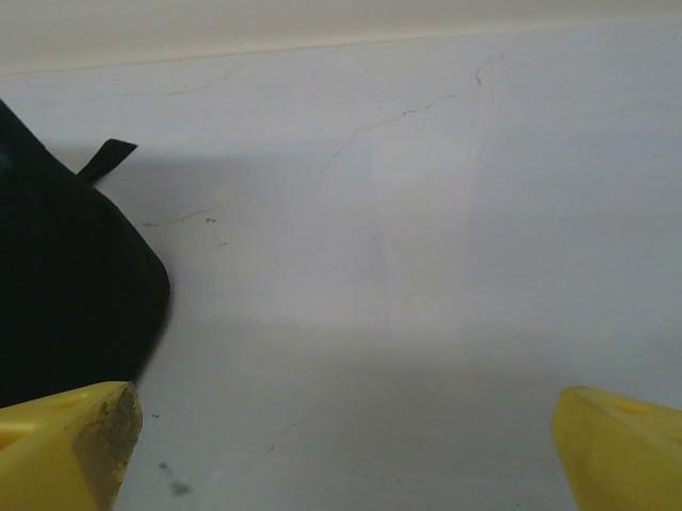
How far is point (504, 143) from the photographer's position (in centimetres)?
26.0

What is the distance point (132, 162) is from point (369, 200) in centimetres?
18.4

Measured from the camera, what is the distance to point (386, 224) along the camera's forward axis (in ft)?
0.75

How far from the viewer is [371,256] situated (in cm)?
21.5

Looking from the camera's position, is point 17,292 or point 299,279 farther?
point 299,279

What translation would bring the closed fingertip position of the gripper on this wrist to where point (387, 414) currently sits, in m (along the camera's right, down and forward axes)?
(0.017, 0.028, 0.068)

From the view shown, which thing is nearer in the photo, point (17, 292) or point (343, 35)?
point (17, 292)

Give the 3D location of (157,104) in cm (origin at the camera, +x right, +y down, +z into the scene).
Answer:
(-15.8, -13.1, 36.2)

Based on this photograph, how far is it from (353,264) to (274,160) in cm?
11.0

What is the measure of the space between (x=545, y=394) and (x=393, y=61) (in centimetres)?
29.3

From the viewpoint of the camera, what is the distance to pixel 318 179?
0.857 feet

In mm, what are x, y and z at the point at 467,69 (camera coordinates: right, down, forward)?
(100, -145, 325)

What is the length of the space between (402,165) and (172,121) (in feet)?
0.65

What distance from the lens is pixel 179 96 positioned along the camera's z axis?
366 millimetres

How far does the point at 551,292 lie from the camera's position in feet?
0.61

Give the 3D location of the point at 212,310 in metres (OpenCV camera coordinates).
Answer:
(-0.062, 0.027, 0.206)

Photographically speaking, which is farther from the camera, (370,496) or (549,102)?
(549,102)

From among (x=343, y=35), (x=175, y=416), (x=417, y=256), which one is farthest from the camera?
(x=343, y=35)

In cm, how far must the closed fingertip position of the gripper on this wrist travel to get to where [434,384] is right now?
8.4

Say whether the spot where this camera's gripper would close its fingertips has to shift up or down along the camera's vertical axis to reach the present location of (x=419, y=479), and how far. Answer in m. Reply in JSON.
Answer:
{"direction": "down", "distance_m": 0.045}

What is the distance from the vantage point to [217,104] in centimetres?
34.6

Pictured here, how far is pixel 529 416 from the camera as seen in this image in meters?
0.15

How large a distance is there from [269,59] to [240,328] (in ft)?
0.96

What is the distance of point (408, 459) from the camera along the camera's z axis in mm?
151

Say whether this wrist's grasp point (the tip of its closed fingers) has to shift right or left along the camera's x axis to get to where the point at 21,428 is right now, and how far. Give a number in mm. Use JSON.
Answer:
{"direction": "left", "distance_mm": 56}

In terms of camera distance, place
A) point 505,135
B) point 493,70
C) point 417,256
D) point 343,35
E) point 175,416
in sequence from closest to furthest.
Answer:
point 175,416 < point 417,256 < point 505,135 < point 493,70 < point 343,35

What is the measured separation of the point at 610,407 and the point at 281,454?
0.12 m
